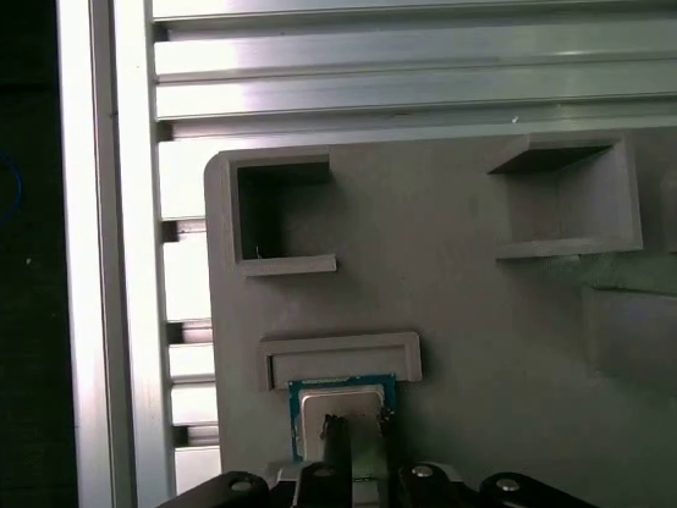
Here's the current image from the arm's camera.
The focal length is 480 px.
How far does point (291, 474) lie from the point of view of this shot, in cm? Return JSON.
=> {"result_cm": 10.7}
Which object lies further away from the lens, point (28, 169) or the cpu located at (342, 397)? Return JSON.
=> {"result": "point (28, 169)"}
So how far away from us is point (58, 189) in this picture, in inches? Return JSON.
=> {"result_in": 40.7}
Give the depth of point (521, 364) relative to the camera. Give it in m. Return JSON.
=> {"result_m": 0.184}
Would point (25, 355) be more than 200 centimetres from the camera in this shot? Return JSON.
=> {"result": false}
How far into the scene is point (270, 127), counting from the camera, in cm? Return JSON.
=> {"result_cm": 19.3}
